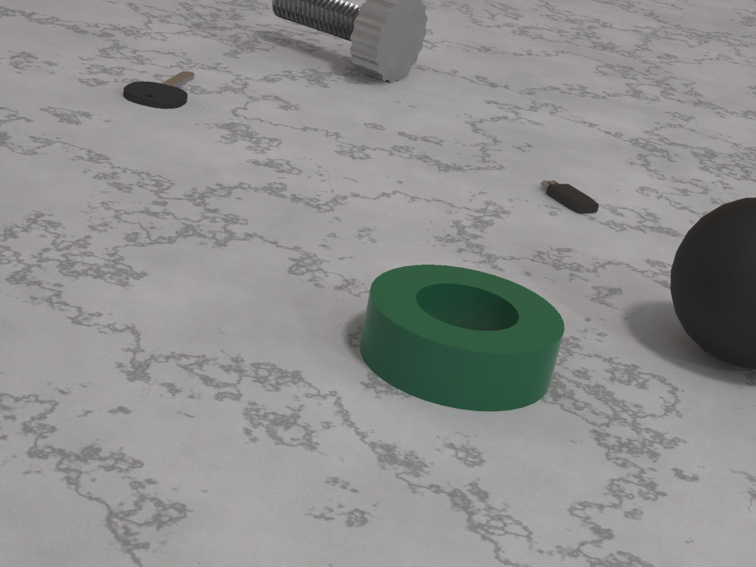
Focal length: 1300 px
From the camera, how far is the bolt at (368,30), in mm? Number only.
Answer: 663
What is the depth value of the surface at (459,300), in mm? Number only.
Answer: 411
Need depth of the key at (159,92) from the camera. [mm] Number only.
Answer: 590
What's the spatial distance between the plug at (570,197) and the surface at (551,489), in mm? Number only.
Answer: 230
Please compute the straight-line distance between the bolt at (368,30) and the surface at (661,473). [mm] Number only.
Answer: 363
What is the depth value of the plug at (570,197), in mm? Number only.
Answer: 551
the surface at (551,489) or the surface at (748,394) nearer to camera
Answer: surface at (551,489)
